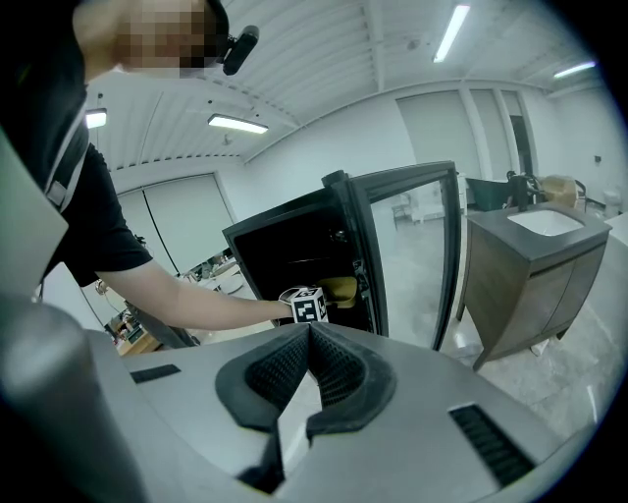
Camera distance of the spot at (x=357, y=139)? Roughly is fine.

About 9 feet.

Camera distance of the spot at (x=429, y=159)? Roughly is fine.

About 9 feet.

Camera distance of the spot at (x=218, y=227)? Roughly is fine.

About 11 feet.

